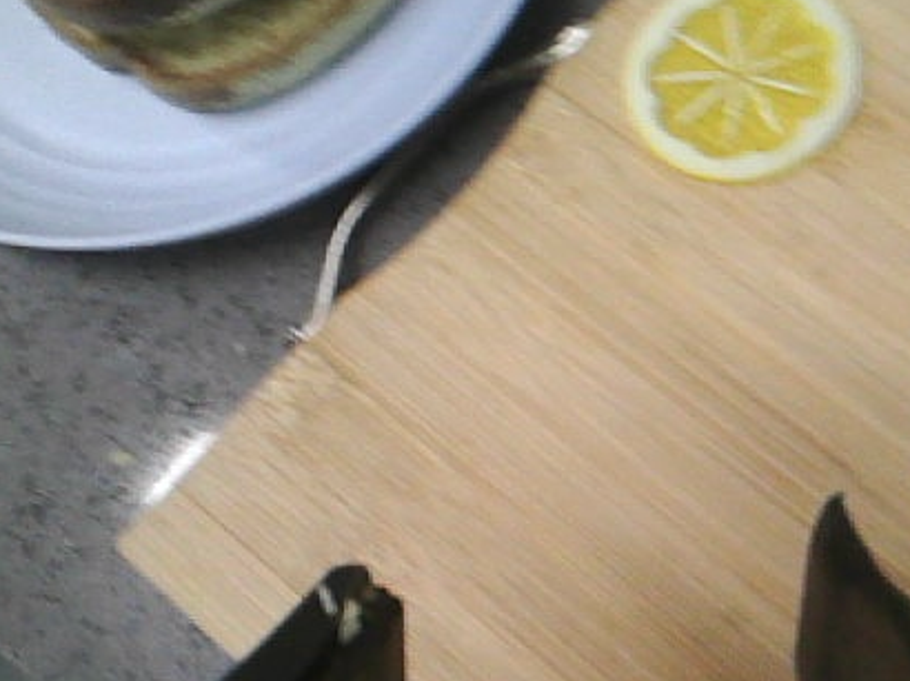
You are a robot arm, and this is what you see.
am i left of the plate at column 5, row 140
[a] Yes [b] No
b

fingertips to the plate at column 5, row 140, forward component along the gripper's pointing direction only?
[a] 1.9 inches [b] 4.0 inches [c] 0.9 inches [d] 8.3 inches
d

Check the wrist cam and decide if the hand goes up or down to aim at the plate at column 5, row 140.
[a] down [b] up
b

